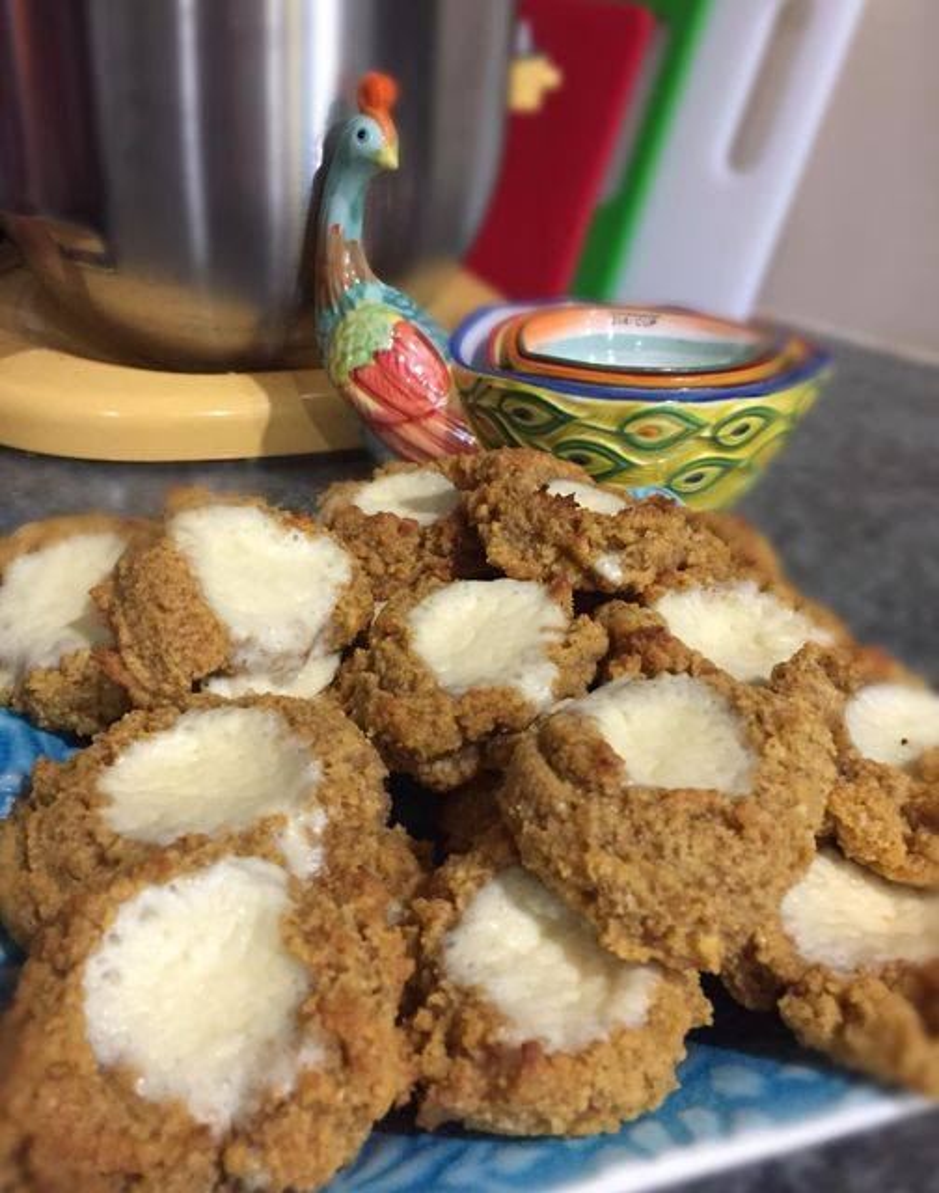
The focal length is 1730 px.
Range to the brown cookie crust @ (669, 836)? Around 310 millimeters
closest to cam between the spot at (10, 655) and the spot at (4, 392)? The spot at (10, 655)
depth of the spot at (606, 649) Around 356 millimeters
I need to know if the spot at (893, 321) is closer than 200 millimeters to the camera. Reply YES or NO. NO
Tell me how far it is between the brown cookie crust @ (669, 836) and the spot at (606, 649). Around 56 millimeters
